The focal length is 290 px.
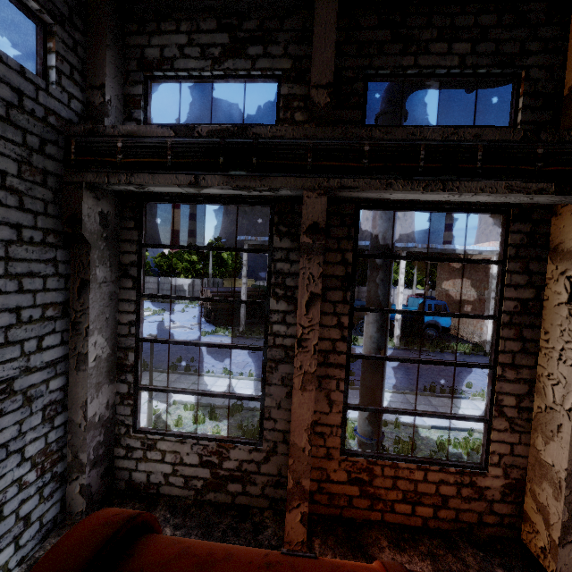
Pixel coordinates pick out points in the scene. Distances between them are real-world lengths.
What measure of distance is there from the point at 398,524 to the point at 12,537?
6833 millimetres

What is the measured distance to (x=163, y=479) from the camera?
6262 millimetres

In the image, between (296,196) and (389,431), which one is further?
(389,431)

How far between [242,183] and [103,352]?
14.4 feet

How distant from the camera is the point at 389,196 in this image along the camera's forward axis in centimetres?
493

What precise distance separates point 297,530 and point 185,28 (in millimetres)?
9944

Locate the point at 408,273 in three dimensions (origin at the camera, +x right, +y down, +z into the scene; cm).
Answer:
(2241, -220, 5216)

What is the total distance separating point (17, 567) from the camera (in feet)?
15.4

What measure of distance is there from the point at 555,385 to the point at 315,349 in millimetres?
4272

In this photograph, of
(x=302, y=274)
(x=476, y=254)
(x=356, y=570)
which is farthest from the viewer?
(x=476, y=254)

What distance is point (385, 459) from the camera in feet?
19.1

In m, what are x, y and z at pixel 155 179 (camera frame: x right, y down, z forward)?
(-2.26, -1.86, 4.97)

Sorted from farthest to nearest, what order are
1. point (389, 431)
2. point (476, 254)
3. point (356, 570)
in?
point (476, 254)
point (389, 431)
point (356, 570)

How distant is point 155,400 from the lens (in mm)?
11648

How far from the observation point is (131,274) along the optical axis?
20.1ft

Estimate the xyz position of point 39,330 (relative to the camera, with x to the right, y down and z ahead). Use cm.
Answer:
(-417, 75, 484)

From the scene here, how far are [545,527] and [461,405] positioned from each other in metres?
8.42

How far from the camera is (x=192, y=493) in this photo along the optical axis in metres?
6.21

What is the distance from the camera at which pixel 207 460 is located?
6.15 meters

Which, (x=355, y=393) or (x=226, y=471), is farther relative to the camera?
(x=355, y=393)

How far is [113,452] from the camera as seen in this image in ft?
20.6

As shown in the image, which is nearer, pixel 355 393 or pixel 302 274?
pixel 302 274

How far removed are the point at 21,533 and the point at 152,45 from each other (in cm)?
925
